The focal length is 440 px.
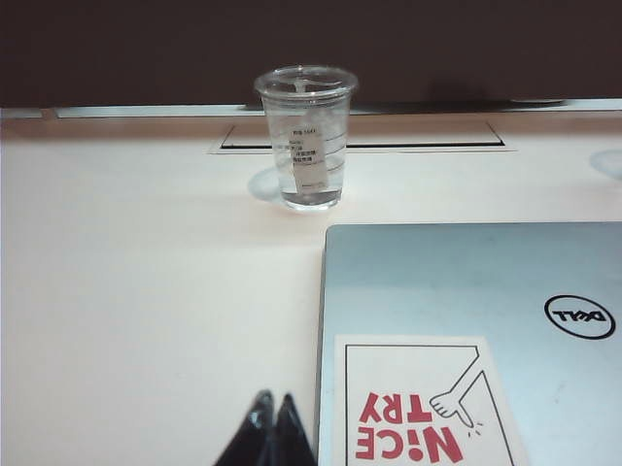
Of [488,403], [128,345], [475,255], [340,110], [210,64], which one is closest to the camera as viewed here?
[488,403]

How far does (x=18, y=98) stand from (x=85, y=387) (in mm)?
632

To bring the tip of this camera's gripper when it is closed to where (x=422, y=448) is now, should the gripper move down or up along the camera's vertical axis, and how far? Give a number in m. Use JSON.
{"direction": "down", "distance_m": 0.065}

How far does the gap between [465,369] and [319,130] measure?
23.6 cm

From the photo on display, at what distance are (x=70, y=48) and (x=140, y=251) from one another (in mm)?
441

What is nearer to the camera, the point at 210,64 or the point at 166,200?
the point at 166,200

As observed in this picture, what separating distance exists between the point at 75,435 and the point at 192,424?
64mm

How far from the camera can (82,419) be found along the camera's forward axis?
9.96 inches

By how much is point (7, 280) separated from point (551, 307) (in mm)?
417

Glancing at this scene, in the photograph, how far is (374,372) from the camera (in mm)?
251

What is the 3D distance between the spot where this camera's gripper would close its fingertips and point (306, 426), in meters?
0.17

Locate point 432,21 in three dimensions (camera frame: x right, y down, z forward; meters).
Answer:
(0.155, -0.290, 0.604)

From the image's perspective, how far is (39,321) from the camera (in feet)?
1.06

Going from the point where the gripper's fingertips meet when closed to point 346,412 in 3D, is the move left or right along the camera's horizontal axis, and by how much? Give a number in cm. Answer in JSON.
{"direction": "right", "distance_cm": 2.3}

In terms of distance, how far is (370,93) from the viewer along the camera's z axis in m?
0.67

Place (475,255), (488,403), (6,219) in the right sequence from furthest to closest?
(6,219)
(475,255)
(488,403)

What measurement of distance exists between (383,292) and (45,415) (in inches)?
8.64

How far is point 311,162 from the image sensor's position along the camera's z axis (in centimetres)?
41.0

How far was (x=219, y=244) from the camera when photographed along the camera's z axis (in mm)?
401

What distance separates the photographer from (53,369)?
28.5 cm

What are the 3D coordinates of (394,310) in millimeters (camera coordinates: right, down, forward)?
(49, 50, 292)

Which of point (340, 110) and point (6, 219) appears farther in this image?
point (6, 219)

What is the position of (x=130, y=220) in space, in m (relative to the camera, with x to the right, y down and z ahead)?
(-0.188, -0.013, 0.441)

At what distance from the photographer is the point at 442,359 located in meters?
0.26

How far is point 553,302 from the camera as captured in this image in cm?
29.3

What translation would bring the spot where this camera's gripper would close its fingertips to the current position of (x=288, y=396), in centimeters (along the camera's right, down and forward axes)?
(-0.9, 5.8, 16.7)

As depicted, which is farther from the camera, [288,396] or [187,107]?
[187,107]
